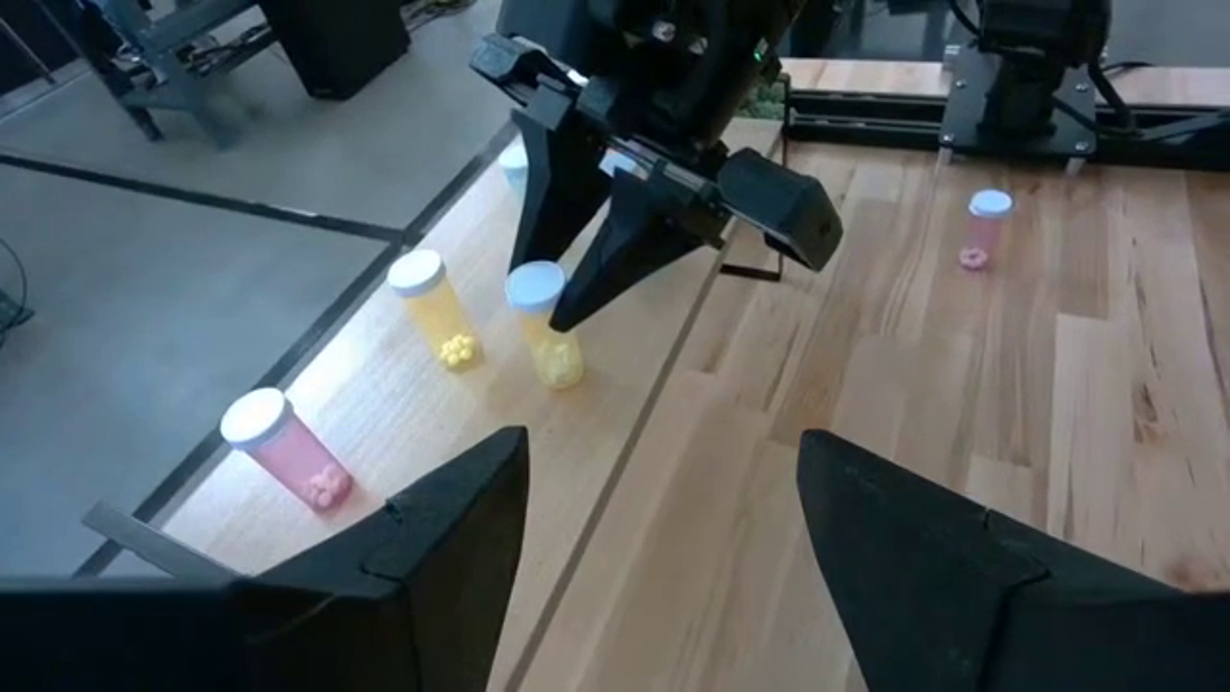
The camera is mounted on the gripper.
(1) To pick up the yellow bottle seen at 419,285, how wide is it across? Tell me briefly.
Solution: 0.9 inches, roughly.
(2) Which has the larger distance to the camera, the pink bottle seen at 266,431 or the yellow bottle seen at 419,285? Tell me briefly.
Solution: The yellow bottle is further away.
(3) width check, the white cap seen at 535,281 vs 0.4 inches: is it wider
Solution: yes
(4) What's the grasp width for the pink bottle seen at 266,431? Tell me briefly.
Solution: Around 0.9 inches, I'd say.
